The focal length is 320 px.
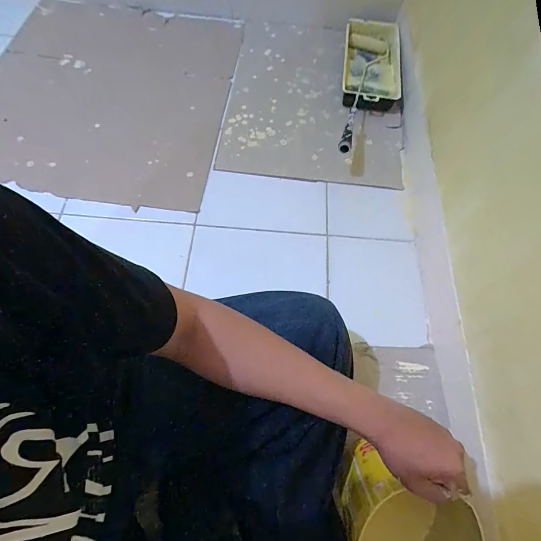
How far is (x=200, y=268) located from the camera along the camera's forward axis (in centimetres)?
73.5

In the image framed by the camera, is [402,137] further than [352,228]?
Yes

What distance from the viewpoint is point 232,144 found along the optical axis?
78.9 cm

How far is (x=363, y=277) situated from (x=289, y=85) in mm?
575

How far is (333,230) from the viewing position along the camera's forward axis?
72.7cm

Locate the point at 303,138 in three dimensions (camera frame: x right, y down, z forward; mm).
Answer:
(83, -334, 814)

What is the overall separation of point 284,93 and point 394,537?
988mm

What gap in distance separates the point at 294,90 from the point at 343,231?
44.7cm

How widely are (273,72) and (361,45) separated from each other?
0.867ft

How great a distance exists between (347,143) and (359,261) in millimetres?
257

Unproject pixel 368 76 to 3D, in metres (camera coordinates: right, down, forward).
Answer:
(0.267, -0.527, 0.876)

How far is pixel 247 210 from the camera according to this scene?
31.73 inches

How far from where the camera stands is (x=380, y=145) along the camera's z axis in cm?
83.0

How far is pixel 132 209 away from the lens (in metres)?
0.721

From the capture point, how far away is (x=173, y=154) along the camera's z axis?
766 mm

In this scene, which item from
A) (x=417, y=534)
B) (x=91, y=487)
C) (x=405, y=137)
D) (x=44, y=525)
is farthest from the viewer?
(x=405, y=137)

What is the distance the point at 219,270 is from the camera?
0.748m

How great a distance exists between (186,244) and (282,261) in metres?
0.217

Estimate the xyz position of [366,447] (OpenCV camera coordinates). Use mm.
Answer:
(146, 267, 489)

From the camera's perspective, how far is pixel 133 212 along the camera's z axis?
2.364 ft

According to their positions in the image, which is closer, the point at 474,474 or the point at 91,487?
the point at 91,487

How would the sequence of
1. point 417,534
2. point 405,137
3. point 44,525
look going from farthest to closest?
point 405,137 > point 417,534 > point 44,525

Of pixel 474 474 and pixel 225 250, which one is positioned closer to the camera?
pixel 474 474
